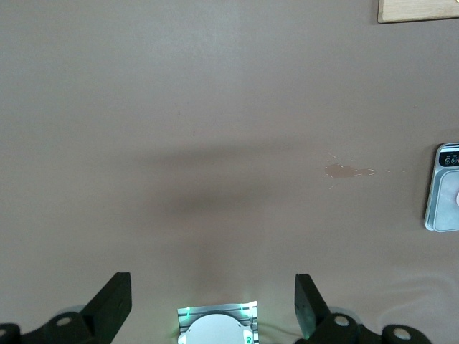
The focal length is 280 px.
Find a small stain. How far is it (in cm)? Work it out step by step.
Position in the image: (347, 171)
Edges: (325, 170), (374, 170)
Size in the image = 374 - 325 = 49 px
Real size ≈ 10.7 cm
Distance = focal length · real size / size in the image = 280 · 10.7 / 49 = 61.1 cm
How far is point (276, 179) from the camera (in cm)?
58.4
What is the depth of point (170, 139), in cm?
54.3
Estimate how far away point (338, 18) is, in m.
0.49
